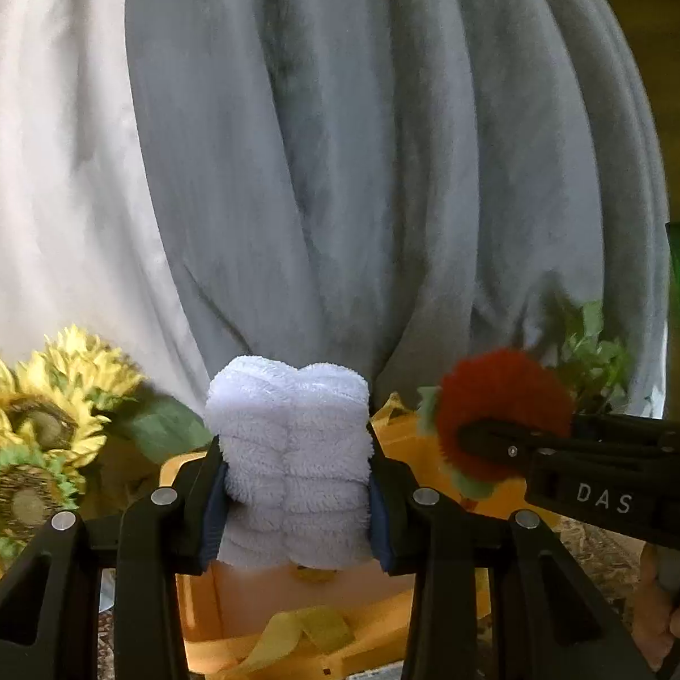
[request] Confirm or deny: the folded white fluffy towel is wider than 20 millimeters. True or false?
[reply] true
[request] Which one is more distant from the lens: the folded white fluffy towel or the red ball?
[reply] red ball
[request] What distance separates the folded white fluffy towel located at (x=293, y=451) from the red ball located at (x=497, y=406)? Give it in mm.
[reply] 106
